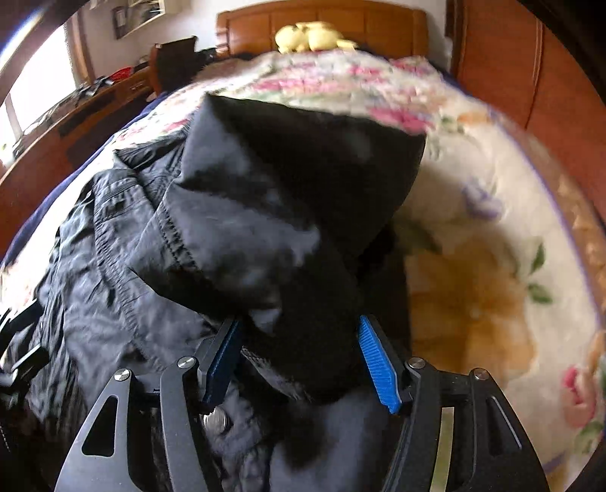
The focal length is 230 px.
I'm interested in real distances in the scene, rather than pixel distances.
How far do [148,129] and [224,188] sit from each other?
0.711 metres

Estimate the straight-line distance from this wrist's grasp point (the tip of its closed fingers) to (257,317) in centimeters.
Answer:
3.4

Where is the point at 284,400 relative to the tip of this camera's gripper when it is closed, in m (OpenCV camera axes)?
(-0.014, 0.055, 0.008)

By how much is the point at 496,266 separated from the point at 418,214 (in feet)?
0.339

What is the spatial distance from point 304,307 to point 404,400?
60 mm

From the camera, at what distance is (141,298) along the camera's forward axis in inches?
7.14

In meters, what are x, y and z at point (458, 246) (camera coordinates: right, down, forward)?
(0.155, -0.014, 0.207)

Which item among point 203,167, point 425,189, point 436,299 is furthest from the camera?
point 425,189

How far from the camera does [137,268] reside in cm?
10.1

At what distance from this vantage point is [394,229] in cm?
22.0

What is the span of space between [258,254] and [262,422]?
4.00 inches

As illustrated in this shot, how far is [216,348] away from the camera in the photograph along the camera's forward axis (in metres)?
0.084

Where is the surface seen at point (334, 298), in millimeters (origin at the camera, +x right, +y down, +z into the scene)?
(14, 18, 114)

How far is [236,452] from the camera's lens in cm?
10.3

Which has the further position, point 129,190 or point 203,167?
point 129,190

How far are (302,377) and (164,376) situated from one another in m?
0.078

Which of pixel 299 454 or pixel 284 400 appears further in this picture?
pixel 284 400

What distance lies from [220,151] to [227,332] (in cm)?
8.3

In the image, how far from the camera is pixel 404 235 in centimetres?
21.8

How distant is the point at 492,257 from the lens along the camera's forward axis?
193 millimetres

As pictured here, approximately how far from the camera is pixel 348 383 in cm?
13.4

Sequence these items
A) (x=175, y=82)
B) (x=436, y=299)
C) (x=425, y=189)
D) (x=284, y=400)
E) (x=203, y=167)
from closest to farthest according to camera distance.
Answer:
(x=203, y=167), (x=284, y=400), (x=436, y=299), (x=425, y=189), (x=175, y=82)

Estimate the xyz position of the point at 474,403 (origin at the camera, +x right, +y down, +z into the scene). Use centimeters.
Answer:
(5.5, 4.6, 5.2)

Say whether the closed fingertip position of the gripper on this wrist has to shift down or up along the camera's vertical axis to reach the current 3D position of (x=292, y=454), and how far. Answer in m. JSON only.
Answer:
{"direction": "down", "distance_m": 0.080}

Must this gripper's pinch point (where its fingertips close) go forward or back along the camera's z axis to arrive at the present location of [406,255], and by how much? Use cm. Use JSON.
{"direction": "forward", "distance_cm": 7.4}

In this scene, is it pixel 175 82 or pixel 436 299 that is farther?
pixel 175 82

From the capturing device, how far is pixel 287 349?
0.371 ft
